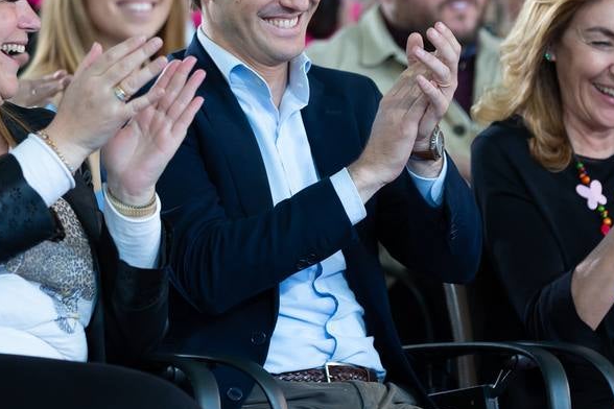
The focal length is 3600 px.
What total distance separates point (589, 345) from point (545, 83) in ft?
2.46

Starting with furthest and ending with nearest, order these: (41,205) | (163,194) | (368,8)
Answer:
(368,8) → (163,194) → (41,205)

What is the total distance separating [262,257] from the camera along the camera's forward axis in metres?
6.14

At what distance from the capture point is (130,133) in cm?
594

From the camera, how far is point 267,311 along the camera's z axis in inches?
253

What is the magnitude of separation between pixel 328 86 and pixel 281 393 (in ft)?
3.97

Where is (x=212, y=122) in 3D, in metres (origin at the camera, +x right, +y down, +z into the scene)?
(-0.17, -0.15, 6.56)

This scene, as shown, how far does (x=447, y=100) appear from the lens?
6.14m

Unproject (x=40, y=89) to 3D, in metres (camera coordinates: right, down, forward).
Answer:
(-0.55, -0.24, 7.41)

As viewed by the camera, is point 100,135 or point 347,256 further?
point 347,256

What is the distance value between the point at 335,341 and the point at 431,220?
28cm

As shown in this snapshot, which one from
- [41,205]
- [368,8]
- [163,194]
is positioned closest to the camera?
[41,205]

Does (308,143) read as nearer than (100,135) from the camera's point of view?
No

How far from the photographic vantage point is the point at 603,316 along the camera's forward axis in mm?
6890

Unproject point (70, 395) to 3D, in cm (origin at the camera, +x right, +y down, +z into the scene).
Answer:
(-36, 29, 549)

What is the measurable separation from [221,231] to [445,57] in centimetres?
49

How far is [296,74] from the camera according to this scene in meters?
6.80

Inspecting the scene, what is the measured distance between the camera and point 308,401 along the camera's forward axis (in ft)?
20.9

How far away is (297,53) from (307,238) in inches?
24.8

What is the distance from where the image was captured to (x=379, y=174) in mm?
6200

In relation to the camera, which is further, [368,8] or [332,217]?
[368,8]

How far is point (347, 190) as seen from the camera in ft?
20.2

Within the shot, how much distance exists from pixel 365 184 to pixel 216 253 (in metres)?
0.28
